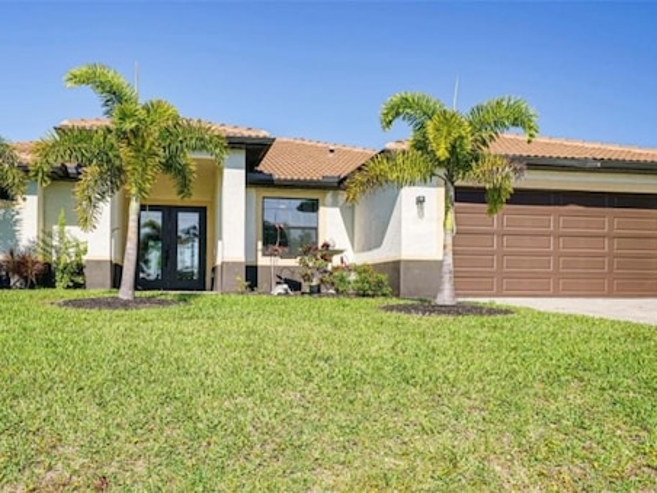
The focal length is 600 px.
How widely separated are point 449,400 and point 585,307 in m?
8.84

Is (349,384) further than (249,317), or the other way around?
(249,317)

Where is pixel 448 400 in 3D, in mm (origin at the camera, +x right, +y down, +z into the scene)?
(1044, 1350, 5346)

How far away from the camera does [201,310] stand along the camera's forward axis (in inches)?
383

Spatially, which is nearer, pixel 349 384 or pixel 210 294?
pixel 349 384

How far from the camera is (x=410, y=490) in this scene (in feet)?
13.2

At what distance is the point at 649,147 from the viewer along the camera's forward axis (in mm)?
18585

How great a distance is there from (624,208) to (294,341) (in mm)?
12544

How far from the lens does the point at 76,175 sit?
51.2 ft

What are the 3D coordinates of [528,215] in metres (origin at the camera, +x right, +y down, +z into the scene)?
(5.13, -0.79, 15.88)

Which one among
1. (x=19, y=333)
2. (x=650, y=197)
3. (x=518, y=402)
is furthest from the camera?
(x=650, y=197)

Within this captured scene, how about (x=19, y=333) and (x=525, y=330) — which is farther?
(x=525, y=330)

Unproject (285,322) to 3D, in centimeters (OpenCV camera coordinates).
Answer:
(-63, 110, 870)

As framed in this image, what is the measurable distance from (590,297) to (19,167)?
48.7ft

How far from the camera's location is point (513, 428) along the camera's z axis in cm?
489

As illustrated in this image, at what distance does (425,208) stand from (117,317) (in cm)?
828

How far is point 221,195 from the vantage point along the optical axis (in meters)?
15.4

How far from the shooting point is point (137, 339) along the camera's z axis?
7.03 meters

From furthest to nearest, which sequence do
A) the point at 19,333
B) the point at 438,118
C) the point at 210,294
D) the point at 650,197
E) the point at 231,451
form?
1. the point at 650,197
2. the point at 210,294
3. the point at 438,118
4. the point at 19,333
5. the point at 231,451

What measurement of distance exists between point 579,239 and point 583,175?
166cm

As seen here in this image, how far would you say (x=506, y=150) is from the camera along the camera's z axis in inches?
655

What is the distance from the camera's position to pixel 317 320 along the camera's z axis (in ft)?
29.5

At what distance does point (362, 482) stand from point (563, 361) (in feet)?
11.4
